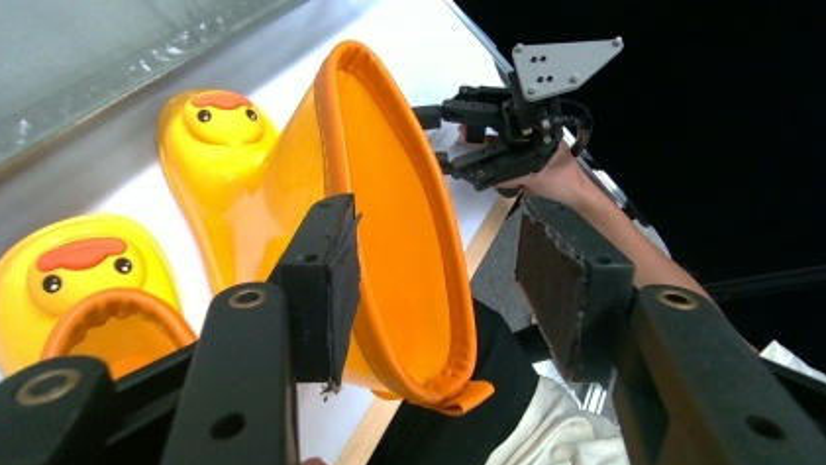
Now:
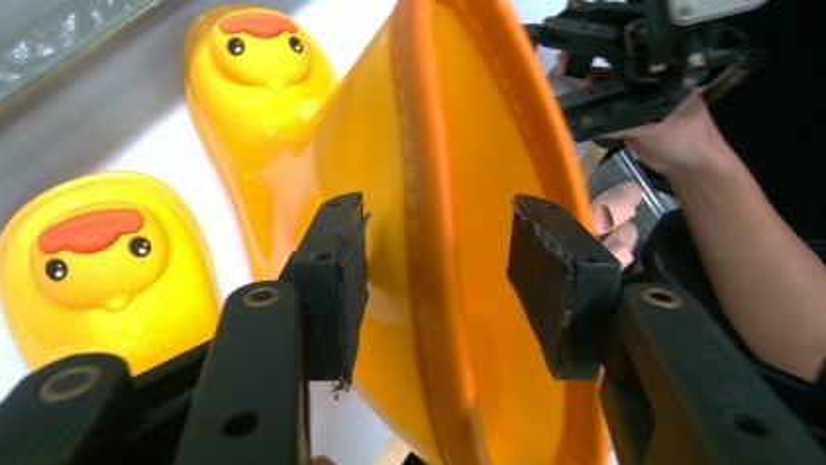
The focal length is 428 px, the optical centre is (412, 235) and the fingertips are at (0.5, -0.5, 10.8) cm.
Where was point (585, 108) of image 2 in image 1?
[480, 164]
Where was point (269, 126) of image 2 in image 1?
[230, 174]
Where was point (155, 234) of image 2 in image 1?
[136, 256]
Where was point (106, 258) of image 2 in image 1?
[96, 273]
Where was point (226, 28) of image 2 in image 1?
[196, 103]
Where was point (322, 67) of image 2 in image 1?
[271, 132]
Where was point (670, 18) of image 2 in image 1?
[524, 97]
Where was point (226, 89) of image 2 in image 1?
[195, 147]
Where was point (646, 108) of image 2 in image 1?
[524, 161]
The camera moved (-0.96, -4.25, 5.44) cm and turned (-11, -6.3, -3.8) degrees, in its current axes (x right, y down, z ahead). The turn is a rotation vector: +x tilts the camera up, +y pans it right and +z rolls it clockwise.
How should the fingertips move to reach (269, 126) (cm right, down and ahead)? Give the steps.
Same point in image 1: (230, 174)
Lens distortion: small
Corrected for the turn = (230, 174) rotated by (11, 6.3, 3.8) degrees = (283, 80)
Parallax in y = 80 − 126 = -46 px
Pixels from centre = 80 − 235 = -155 px
Depth = (focal length × move down − pixels from centre × move ahead) ÷ parallax = (428 × (-4.25) − (-155) × 5.44) ÷ (-46) = (-1819 − (-843.2)) ÷ (-46) = -975.8 ÷ (-46) = 21.2 cm
Right of the camera = (x − centre x) × depth ÷ focal length = (269 − 412) × 21.2 ÷ 428 = -7.1 cm
Down from the camera = (y − centre y) × depth ÷ focal length = (126 − 235) × 21.2 ÷ 428 = -5.4 cm
From the fingertips = (right, down, depth) − fingertips = (-7.1, -5.4, 21.2) − (0.5, -0.5, 10.8) = (-7.6, -4.9, 10.4) cm
Is that point where the fingertips would close? no
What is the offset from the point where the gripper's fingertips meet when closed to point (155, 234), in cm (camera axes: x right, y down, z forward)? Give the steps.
Same point in image 1: (136, 256)
Lens distortion: small
Corrected for the turn = (136, 256) rotated by (11, 6.3, 3.8) degrees = (197, 159)
Parallax in y = 159 − 234 = -75 px
Pixels from centre = 159 − 235 = -76 px
Depth = (focal length × move down − pixels from centre × move ahead) ÷ parallax = (428 × (-4.25) − (-76) × 5.44) ÷ (-75) = (-1819 − (-413.44)) ÷ (-75) = -1405.56 ÷ (-75) = 18.7 cm
Right of the camera = (x − centre x) × depth ÷ focal length = (155 − 412) × 18.7 ÷ 428 = -11.2 cm
Down from the camera = (y − centre y) × depth ÷ focal length = (234 − 235) × 18.7 ÷ 428 = 0.0 cm
From the fingertips = (right, down, depth) − fingertips = (-11.2, 0.0, 18.7) − (0.5, -0.5, 10.8) = (-11.7, 0.5, 7.9) cm
Is that point where the fingertips would close? no
